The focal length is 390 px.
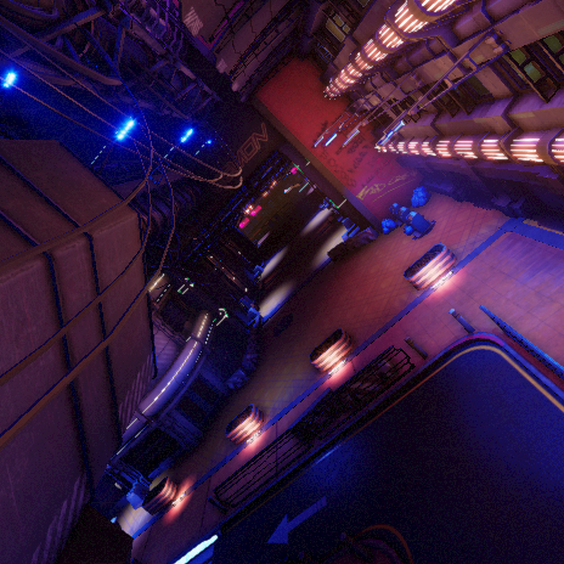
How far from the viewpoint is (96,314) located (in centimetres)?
760

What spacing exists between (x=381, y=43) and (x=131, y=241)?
9402 millimetres

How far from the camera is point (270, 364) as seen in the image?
2584 centimetres

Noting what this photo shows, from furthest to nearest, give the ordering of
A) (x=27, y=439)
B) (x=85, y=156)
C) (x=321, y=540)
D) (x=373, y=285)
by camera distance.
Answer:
(x=85, y=156), (x=373, y=285), (x=321, y=540), (x=27, y=439)

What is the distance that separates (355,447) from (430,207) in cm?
1543

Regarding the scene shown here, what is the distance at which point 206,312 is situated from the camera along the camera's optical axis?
30.9 metres

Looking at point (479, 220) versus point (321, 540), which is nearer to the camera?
point (321, 540)

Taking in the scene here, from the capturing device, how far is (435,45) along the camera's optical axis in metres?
11.4

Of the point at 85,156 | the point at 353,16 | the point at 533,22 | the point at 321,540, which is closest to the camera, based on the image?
the point at 533,22

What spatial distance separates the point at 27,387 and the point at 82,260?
2470 millimetres

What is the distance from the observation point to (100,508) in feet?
91.4

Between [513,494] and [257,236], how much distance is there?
2685 inches

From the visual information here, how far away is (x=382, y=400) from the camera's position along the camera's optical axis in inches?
608

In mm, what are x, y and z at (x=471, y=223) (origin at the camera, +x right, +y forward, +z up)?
(8962, 19626, 2912)

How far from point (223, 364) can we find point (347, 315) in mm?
11857

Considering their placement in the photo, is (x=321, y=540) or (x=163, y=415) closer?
(x=321, y=540)

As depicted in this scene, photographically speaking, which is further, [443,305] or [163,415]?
[163,415]

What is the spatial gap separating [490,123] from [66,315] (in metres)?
12.4

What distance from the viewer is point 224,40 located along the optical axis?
1109 cm

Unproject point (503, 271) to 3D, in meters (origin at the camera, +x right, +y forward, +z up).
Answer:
(8.17, 15.49, 0.45)

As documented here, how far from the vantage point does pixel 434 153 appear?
662 inches

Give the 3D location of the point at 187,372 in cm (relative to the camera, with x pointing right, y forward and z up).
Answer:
(-616, 2496, -577)

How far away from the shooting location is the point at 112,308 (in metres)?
8.37
